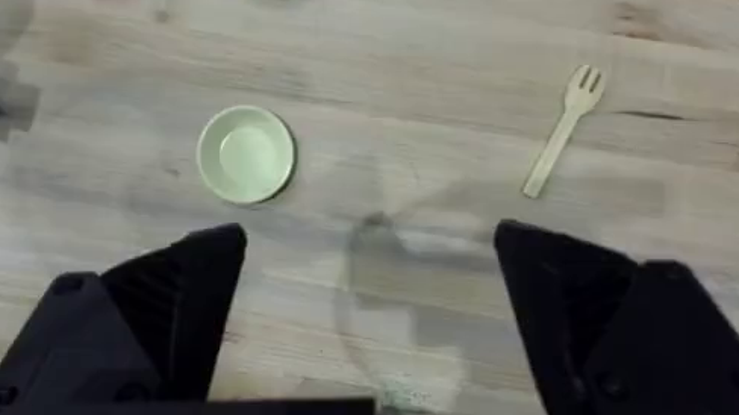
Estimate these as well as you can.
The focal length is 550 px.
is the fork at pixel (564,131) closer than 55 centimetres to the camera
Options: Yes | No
Yes
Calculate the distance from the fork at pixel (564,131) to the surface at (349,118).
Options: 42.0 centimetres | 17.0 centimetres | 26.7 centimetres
17.0 centimetres
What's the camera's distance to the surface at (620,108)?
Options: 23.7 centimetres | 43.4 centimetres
43.4 centimetres
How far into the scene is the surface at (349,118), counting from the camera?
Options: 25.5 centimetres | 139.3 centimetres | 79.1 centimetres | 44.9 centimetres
44.9 centimetres
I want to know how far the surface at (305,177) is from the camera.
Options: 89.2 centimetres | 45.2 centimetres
45.2 centimetres
